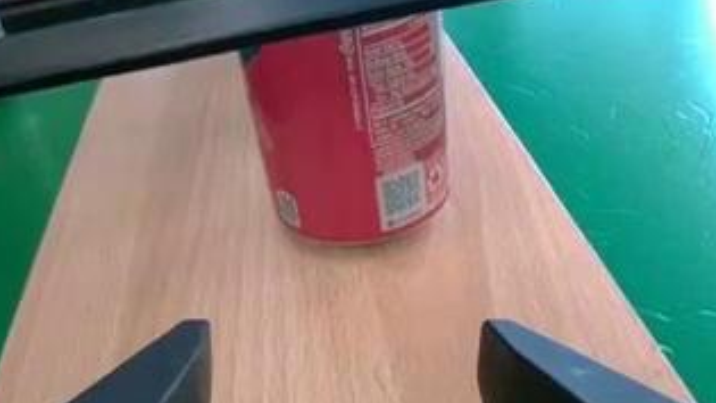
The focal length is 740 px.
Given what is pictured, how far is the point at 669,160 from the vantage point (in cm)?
37.2

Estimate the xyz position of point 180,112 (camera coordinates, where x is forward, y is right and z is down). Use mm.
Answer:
(370, -91, -45)

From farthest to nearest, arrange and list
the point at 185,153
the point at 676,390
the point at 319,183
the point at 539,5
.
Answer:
the point at 539,5 > the point at 185,153 > the point at 319,183 > the point at 676,390

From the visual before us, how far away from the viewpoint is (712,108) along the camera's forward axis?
0.41 meters

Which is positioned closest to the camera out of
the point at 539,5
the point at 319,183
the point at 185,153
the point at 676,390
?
the point at 676,390

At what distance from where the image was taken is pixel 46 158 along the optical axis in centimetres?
44.8

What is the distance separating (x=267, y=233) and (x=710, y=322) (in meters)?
0.17

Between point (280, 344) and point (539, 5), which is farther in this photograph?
point (539, 5)

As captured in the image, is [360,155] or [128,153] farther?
[128,153]

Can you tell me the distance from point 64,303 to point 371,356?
113 mm

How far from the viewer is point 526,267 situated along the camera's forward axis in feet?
0.80

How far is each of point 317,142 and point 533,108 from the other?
22.1 centimetres

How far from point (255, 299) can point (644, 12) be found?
0.40m

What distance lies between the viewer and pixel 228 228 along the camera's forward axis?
0.922 ft

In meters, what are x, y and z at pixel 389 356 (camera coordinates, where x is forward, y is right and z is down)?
(0.218, 0.009, 0.046)

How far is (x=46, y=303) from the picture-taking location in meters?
0.25

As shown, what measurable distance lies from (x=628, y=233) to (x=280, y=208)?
0.507 feet

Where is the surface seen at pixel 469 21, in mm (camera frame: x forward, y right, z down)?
(545, 79, -129)

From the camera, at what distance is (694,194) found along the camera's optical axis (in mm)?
347

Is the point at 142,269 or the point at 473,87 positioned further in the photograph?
the point at 473,87

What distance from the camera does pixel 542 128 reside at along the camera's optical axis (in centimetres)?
41.0

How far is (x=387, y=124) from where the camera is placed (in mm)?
238

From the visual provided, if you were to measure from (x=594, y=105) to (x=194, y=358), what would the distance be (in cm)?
37.7
